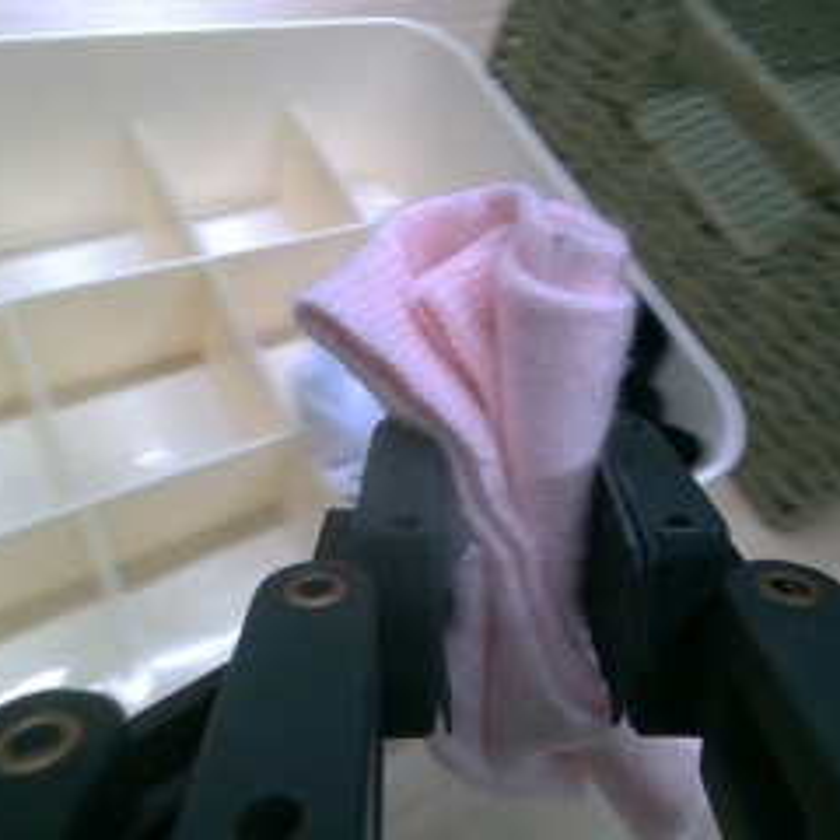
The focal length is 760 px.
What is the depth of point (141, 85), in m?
0.243
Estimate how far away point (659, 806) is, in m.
0.098
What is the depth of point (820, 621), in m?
0.066
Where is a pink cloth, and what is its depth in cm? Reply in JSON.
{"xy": [470, 313], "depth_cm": 8.6}
